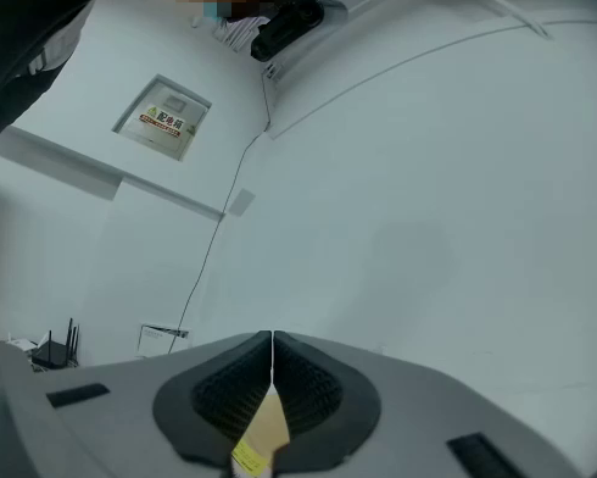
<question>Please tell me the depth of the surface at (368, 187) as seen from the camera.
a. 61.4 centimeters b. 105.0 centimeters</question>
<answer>a. 61.4 centimeters</answer>
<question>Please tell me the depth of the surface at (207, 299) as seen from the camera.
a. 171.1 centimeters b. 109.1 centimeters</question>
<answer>b. 109.1 centimeters</answer>
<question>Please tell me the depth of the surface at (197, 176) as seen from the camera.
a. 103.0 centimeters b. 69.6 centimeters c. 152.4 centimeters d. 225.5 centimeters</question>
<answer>a. 103.0 centimeters</answer>
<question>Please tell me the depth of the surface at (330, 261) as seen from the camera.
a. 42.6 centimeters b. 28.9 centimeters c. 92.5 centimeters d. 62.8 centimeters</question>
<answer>d. 62.8 centimeters</answer>
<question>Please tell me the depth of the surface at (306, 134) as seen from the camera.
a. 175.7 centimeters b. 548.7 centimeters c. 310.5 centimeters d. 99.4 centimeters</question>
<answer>d. 99.4 centimeters</answer>
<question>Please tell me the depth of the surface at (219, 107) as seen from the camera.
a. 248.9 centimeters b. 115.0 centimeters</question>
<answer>b. 115.0 centimeters</answer>
